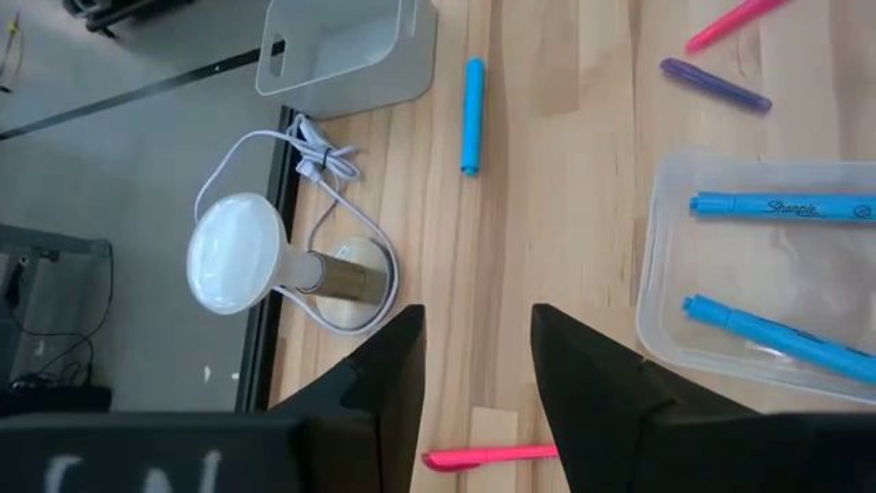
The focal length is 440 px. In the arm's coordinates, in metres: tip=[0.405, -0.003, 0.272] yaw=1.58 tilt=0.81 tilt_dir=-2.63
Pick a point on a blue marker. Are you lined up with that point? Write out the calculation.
Blue marker: pixel (826, 354)
Where the gripper would land if it went straight down: (620, 380)
Gap right in the picture: about 0.125 m
Gap up in the picture: about 0.011 m
Picture right, in the arm's axes = (cos(yaw), sin(yaw)) = (cos(1.58), sin(1.58)) = (-0.009, 1.000)
Picture up, in the arm's axes = (-sin(yaw), cos(yaw)) = (-1.000, -0.009)
Move = gap right * picture right + gap up * picture up = 0.125 * (-0.009, 1.000) + 0.011 * (-1.000, -0.009) = (-0.012, 0.125) m
New position = tip + move = (0.405, -0.003) + (-0.012, 0.125) = (0.393, 0.122) m
Length of the move = sqrt((-0.012)^2 + 0.125^2) = 0.126 m
Lined up (within 0.02 m)? 0.126 >= 0.02, so no
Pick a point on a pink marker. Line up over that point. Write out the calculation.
Pink marker: pixel (445, 460)
Where the gripper would land if it went straight down: (620, 380)
Gap right in the picture: about -0.150 m
Gap up in the picture: about -0.063 m
Picture right, in the arm's axes = (cos(yaw), sin(yaw)) = (cos(1.58), sin(1.58)) = (-0.009, 1.000)
Picture up, in the arm's axes = (-sin(yaw), cos(yaw)) = (-1.000, -0.009)
Move = gap right * picture right + gap up * picture up = -0.150 * (-0.009, 1.000) + (-0.063) * (-1.000, -0.009) = (0.064, -0.149) m
New position = tip + move = (0.405, -0.003) + (0.064, -0.149) = (0.469, -0.152) m
Length of the move = sqrt(0.064^2 + (-0.149)^2) = 0.162 m
Lined up before moving (within 0.02 m)? 0.162 >= 0.02, so no
